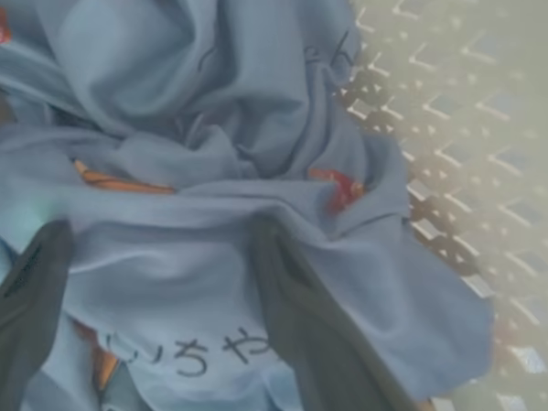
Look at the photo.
(1) Of the spot at x=531, y=135 and the spot at x=141, y=386, is the latter farther from the camera?
Solution: no
(2) how far away is the basket at x=457, y=61 from the camera in this shot
Measure in inches. Just the number.
Solution: 7.7
(3) what depth is the spot at x=498, y=45 at
Measure in inches. Just the number.
Solution: 8.0
(4) From this vantage point, how far off is the spot at x=513, y=93 in inches? Just the number.
Solution: 8.3
(5) How far into the scene is the spot at x=441, y=84, counting from the camera in inches? Just the number.
Solution: 7.7
(6) Tell me if the spot at x=418, y=107 is beyond 10 inches from the camera.
Solution: no
